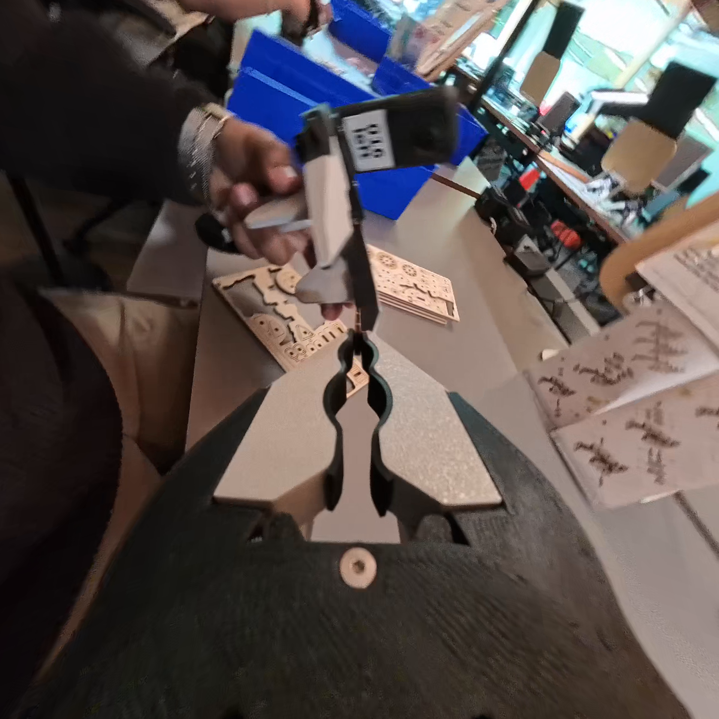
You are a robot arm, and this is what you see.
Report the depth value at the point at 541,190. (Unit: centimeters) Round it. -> 204 cm from the camera.
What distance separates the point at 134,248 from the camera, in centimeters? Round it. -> 112 cm, roughly.
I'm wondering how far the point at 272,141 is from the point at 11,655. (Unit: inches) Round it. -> That's roughly 12 in.
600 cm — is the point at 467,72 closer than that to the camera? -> Yep
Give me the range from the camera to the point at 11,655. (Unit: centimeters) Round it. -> 15 cm from the camera.
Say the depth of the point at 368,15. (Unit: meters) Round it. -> 1.18 m from the camera.
